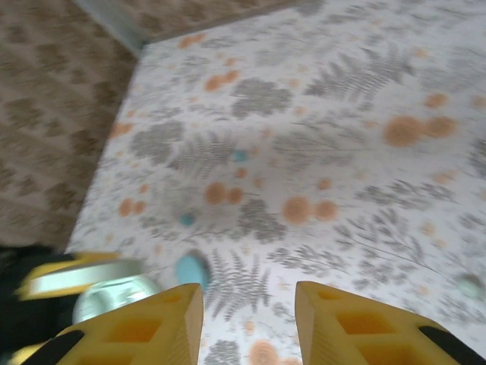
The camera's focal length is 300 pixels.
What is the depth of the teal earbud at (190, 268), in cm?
47.1
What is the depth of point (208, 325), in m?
0.421
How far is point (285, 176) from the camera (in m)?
0.444
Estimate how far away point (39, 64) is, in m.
0.641
